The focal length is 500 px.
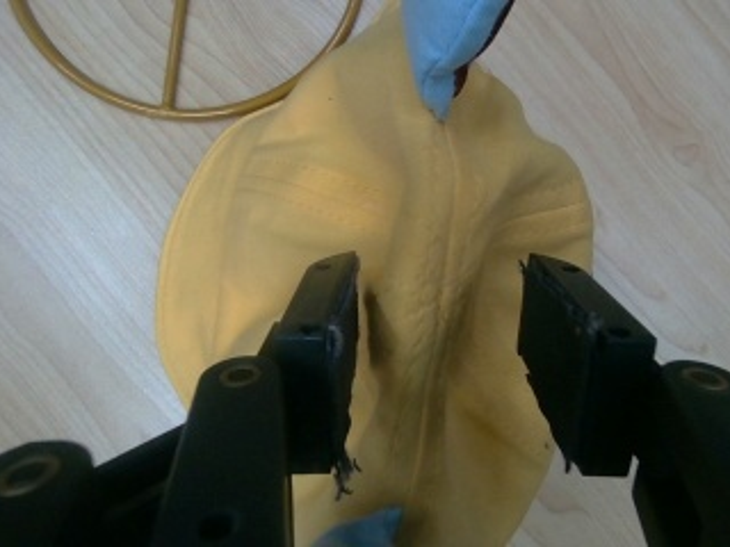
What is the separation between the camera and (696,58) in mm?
243

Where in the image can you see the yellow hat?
(400, 229)

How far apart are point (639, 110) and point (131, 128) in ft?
0.80

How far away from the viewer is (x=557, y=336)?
0.08 metres

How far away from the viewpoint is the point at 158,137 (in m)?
0.23

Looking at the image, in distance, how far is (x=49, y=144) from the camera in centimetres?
22.3

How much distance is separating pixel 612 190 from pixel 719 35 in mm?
103

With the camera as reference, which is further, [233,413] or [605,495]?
[605,495]

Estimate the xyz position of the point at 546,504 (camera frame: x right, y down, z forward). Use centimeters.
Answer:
(8.4, 10.7, 22.4)

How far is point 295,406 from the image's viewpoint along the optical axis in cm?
7.6

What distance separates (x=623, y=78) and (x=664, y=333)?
0.422ft

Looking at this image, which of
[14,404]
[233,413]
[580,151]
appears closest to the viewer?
[233,413]

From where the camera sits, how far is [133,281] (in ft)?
0.72

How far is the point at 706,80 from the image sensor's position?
0.796ft

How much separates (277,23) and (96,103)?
88 mm

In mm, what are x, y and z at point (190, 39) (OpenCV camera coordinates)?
(-79, -107, 229)

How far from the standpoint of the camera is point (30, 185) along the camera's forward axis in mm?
221

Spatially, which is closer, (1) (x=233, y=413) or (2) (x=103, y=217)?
(1) (x=233, y=413)
